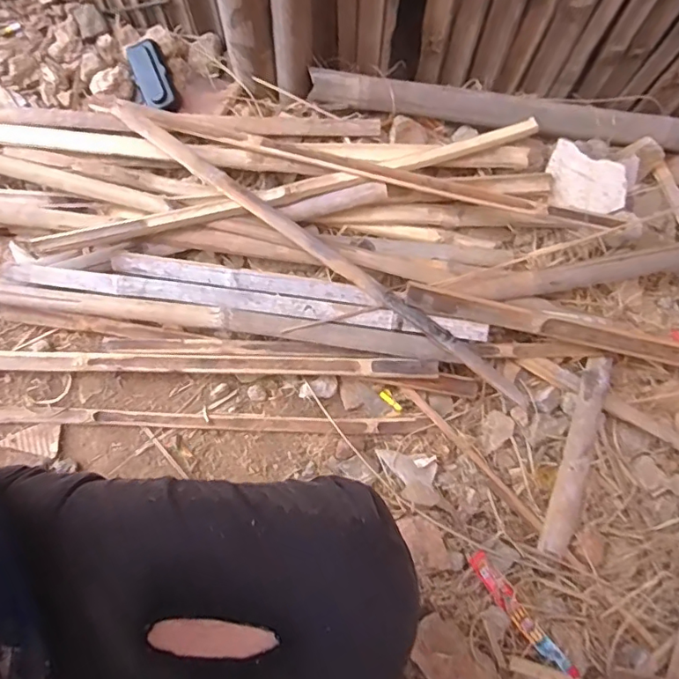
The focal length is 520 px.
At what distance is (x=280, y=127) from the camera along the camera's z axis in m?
0.76

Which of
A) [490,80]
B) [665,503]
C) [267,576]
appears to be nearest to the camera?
[267,576]

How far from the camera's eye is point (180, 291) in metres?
0.71

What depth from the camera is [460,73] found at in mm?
771

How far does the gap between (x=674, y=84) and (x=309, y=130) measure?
50.9 centimetres

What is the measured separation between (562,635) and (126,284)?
735 mm

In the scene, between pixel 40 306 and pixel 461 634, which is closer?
pixel 461 634

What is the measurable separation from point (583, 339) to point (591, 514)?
23.0cm

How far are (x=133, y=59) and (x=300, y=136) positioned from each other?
0.29 metres

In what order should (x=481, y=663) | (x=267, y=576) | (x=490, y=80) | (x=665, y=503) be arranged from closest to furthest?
(x=267, y=576)
(x=481, y=663)
(x=665, y=503)
(x=490, y=80)

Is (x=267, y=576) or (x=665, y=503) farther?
(x=665, y=503)

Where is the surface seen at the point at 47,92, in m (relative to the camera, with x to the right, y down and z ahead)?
(-0.460, -0.389, 0.799)

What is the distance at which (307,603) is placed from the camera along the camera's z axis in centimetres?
29.5

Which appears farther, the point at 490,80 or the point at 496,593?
the point at 490,80

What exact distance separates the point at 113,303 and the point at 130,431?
7.36 inches

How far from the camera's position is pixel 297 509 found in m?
0.34

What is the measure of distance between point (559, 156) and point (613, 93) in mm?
128

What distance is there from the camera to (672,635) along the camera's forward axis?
66.7cm

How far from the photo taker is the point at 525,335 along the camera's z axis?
746 mm

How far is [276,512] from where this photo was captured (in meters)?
0.34

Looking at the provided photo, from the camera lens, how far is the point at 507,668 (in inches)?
25.60

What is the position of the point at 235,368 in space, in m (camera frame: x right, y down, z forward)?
(-0.146, 0.041, 0.725)

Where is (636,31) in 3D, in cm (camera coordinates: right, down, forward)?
(37.2, -38.7, 67.2)
